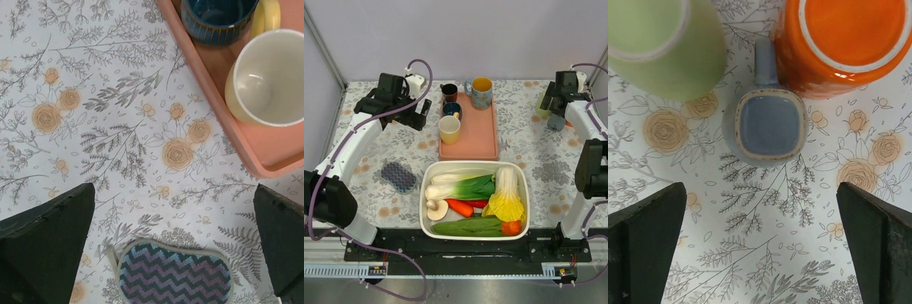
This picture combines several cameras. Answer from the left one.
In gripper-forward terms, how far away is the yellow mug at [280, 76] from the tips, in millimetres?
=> 172
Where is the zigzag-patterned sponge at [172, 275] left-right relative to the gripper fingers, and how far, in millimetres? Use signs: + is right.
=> -3
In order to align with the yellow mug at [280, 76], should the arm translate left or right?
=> right
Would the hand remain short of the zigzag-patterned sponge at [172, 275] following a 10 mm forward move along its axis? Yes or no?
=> yes
